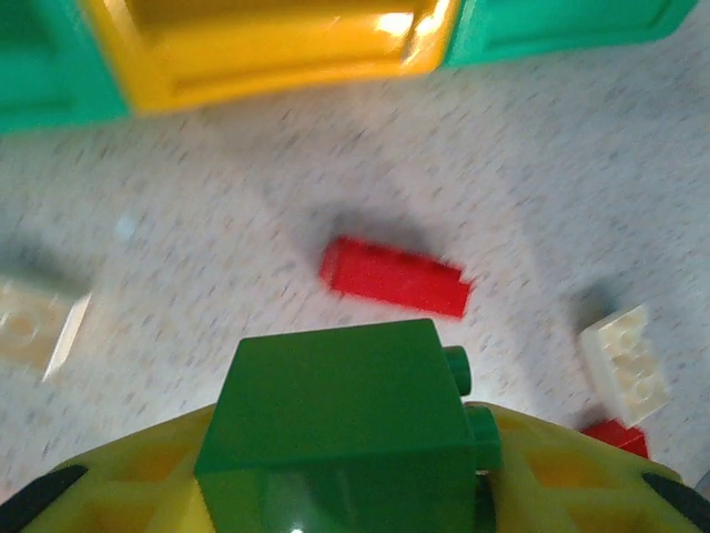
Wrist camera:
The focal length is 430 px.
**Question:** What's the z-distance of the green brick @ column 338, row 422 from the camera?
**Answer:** about 69 mm

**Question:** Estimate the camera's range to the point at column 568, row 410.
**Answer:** about 256 mm

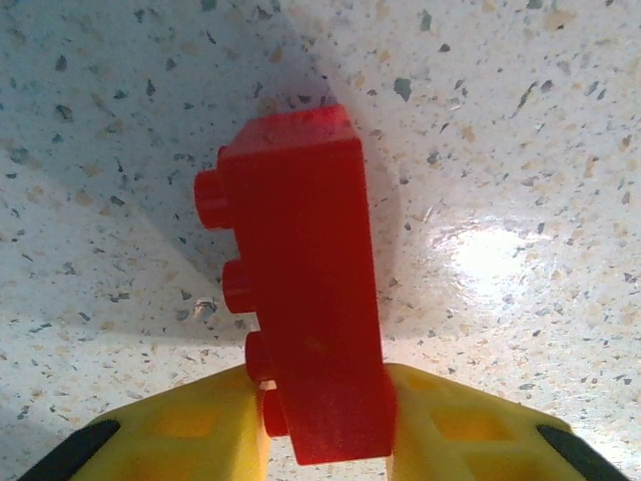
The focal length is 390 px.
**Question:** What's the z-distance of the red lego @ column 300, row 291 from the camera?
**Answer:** about 64 mm

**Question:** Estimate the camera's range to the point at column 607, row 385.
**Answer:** about 113 mm

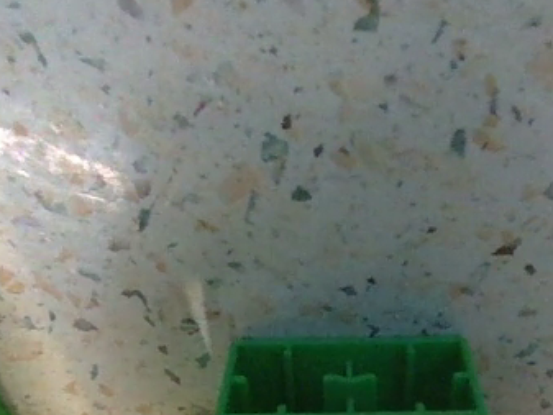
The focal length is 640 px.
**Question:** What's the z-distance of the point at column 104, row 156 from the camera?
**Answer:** about 76 mm

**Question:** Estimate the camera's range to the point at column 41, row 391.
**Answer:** about 92 mm

